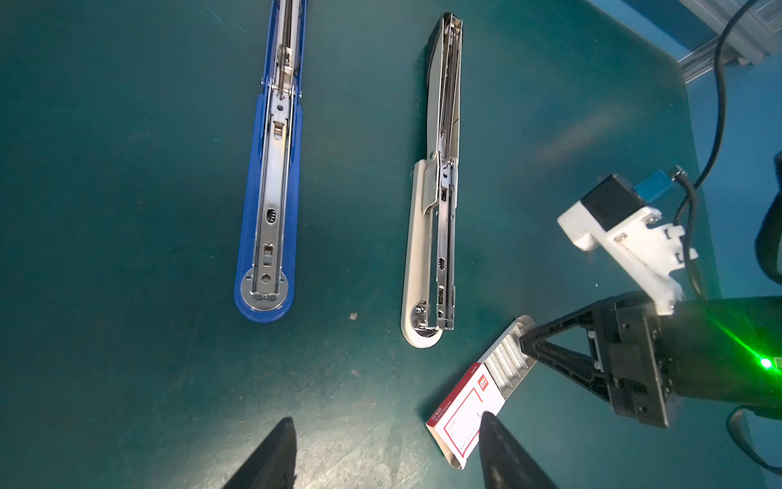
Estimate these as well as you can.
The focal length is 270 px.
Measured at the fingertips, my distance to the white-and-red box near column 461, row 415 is 6 inches.
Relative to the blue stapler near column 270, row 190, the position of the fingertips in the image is lower.
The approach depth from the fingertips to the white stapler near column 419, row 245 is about 6 inches.
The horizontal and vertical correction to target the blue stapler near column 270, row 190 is 3 inches to the left and 2 inches up.
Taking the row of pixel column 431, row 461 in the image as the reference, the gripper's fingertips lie above it.
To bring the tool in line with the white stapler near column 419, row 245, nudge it right.
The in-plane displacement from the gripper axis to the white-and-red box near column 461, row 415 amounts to 2 inches to the right and 4 inches down.
